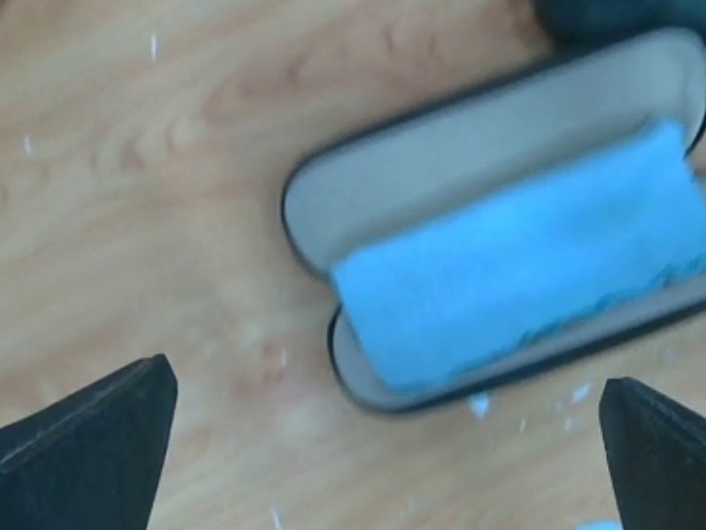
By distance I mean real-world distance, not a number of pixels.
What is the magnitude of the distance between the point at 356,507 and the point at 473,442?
5.4cm

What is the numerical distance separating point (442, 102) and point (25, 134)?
0.565 feet

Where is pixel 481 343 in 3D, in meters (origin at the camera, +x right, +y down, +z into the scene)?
(0.047, 0.029, 0.270)

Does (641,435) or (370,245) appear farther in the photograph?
(370,245)

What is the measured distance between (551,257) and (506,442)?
7.6 cm

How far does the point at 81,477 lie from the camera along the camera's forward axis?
10.8cm

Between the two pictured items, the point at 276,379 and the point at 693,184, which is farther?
the point at 276,379

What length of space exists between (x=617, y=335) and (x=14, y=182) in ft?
0.791

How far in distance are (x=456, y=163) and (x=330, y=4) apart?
0.283 ft

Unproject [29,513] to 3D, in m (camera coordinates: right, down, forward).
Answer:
(-0.040, 0.031, 0.093)

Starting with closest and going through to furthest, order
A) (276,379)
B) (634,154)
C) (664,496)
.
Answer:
(664,496)
(634,154)
(276,379)

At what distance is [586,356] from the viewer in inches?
9.82

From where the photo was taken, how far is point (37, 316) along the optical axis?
307 millimetres

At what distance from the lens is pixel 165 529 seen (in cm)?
30.1

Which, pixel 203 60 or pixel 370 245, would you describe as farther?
pixel 203 60

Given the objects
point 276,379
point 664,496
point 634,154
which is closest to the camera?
point 664,496

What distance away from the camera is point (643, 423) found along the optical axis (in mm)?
122

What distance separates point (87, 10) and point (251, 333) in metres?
0.147

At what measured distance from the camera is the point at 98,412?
115 mm

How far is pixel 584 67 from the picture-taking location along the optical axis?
25.2 cm

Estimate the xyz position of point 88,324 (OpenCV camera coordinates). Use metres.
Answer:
(-0.106, 0.024, 0.306)

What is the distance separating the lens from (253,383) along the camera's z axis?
300 millimetres

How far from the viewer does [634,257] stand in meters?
0.273
